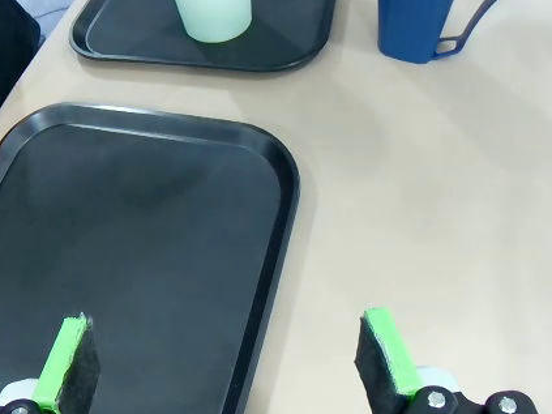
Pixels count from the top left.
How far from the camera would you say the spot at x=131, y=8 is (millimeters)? 461 millimeters
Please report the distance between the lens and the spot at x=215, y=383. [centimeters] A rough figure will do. 28 centimeters
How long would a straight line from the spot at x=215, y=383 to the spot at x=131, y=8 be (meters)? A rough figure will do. 0.39 meters
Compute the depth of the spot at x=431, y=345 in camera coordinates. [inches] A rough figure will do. 11 inches
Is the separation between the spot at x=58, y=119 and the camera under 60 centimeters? Yes
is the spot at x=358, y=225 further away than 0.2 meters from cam Yes
